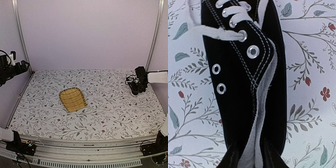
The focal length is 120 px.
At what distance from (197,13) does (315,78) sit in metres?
0.181

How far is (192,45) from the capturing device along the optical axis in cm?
13.2

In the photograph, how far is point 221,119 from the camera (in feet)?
0.414

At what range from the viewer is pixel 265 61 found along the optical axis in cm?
8.3

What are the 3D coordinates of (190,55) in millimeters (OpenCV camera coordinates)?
(-76, -36, 131)

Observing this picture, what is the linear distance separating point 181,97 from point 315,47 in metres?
0.182

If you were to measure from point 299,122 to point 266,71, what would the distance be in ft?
0.275

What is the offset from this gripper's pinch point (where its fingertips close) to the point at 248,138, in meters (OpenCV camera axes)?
(-0.002, -0.011, -0.011)

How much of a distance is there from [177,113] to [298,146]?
0.156 m

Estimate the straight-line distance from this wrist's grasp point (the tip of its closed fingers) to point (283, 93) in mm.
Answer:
63

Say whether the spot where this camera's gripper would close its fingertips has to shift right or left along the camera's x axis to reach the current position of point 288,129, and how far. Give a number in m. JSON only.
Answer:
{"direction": "right", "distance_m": 0.044}

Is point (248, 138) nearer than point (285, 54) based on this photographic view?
Yes

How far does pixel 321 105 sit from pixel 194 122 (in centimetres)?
15.7

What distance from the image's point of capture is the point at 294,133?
0.421ft

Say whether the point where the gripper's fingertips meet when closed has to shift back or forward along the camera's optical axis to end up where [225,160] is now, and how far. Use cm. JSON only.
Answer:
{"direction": "back", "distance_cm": 3.5}

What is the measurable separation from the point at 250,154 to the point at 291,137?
7.8 centimetres

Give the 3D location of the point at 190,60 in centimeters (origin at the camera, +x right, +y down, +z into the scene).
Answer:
(-7.5, -2.9, 13.1)

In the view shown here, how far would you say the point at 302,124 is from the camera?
12.9 cm

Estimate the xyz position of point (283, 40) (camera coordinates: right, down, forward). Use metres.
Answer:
(0.039, -0.054, 0.137)

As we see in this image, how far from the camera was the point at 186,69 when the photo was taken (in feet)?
0.425

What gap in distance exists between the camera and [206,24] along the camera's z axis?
0.400ft

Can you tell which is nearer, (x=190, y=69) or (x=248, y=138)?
(x=248, y=138)

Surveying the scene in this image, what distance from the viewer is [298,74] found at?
0.134 metres

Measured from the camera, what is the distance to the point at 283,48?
134 millimetres

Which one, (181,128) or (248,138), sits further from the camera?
(181,128)
